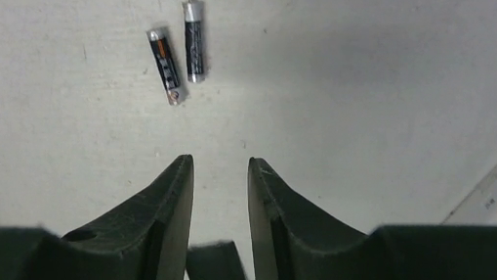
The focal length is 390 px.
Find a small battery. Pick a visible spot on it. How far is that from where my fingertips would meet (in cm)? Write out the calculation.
Where the fingertips would meet: at (218, 164), depth ~ 14.9 cm
Small battery: at (157, 36), depth ~ 20.1 cm
Ahead = object depth - fingertip depth = 20.1 - 14.9 = 5.2 cm
Right of the fingertips ~ -3.3 cm
Down from the fingertips ~ -6.0 cm
Straight-line distance = sqrt(ahead**2 + right**2 + down**2) = sqrt(5.2**2 + (-3.3)**2 + (-6.0)**2) = 8.6 cm
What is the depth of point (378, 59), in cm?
20.2
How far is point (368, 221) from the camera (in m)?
0.24
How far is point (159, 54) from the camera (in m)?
0.20
